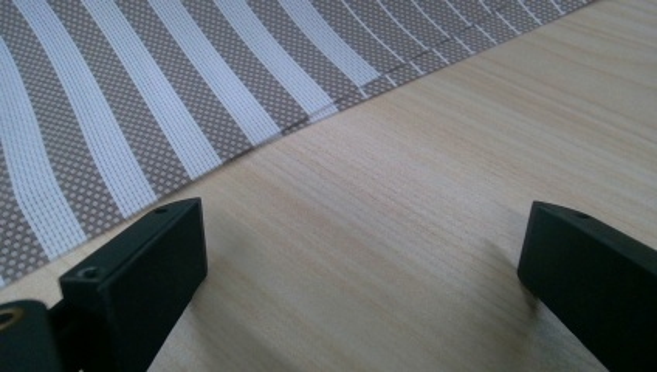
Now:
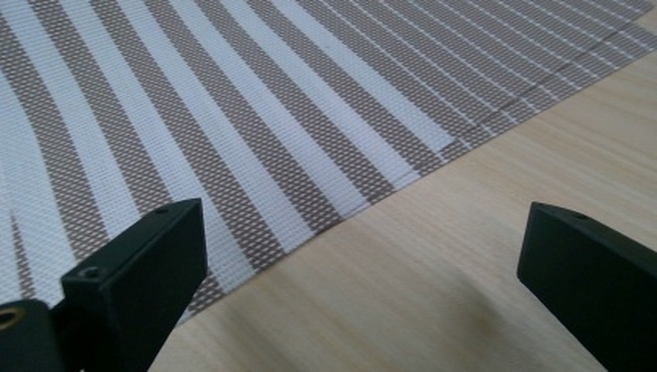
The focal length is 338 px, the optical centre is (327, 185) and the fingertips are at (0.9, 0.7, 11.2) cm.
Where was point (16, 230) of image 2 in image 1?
out of view
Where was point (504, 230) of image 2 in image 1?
[473, 203]
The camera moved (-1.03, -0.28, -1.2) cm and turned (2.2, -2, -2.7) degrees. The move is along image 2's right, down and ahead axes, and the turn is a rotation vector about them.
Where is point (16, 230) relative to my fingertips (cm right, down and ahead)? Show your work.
Same point in image 1: out of view, so can't triangulate
Depth by eye ~ 12.0 cm
Right of the camera ~ -11.2 cm
Down from the camera ~ 1.6 cm
From the fingertips = (right, down, depth) - fingertips = (-11.2, 1.6, 12.0) - (0.9, 0.7, 11.2) = (-12.1, 0.9, 0.8) cm
Would the fingertips close on that exact spot? no
